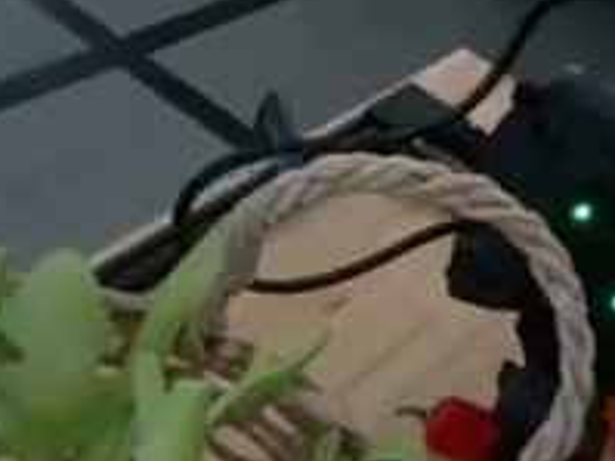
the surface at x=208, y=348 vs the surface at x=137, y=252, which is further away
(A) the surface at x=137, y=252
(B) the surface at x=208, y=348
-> (A) the surface at x=137, y=252
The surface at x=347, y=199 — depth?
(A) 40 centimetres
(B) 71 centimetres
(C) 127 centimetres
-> (B) 71 centimetres
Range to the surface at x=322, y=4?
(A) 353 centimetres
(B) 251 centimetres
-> (B) 251 centimetres
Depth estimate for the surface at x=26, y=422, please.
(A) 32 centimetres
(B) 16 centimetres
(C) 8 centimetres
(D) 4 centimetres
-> (A) 32 centimetres
